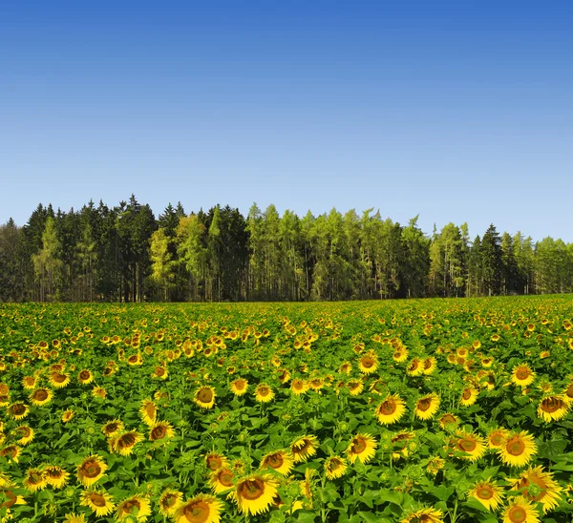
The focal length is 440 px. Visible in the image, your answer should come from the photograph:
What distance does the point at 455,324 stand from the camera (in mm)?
12297

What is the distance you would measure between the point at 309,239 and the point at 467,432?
223 ft

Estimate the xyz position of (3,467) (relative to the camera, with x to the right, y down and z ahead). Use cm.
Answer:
(-235, 171, 369)

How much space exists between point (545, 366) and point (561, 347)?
1200 mm

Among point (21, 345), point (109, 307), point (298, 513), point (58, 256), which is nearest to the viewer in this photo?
point (298, 513)

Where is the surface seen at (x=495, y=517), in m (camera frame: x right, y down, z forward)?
(1.18, 1.44, 2.50)

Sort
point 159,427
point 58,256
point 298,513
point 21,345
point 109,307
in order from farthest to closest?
point 58,256 > point 109,307 > point 21,345 > point 159,427 > point 298,513

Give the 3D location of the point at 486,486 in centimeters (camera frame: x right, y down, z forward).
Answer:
(118, 132, 261)

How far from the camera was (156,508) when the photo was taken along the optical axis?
9.00 feet

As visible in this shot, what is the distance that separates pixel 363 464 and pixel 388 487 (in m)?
0.24

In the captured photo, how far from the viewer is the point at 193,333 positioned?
431 inches

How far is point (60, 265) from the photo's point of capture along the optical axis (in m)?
68.9

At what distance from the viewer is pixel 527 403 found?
452 centimetres

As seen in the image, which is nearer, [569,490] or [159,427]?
[569,490]

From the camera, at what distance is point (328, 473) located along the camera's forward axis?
3104 mm

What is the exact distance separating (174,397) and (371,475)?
292 cm

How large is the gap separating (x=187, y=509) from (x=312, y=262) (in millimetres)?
72935

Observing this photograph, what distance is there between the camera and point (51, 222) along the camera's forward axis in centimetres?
6906

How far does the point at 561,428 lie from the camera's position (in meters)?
4.18

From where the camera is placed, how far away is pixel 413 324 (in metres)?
12.7

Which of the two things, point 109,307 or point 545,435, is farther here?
point 109,307

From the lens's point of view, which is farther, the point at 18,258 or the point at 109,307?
the point at 18,258

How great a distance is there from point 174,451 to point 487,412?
134 inches
